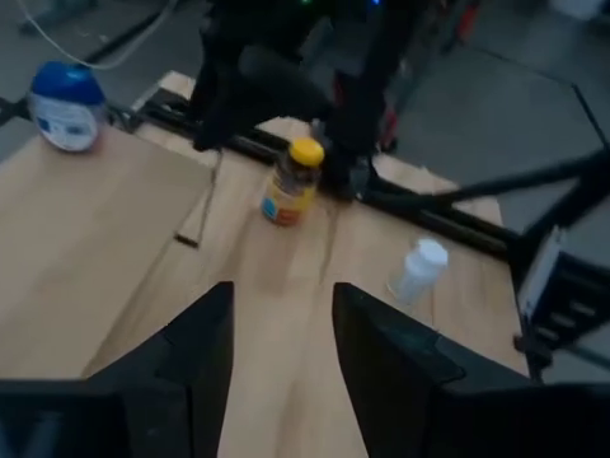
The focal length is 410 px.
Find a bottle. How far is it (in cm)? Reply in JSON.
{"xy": [295, 176], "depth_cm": 60.7}
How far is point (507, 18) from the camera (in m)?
5.196
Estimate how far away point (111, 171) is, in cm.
45.6
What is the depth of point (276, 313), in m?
0.563
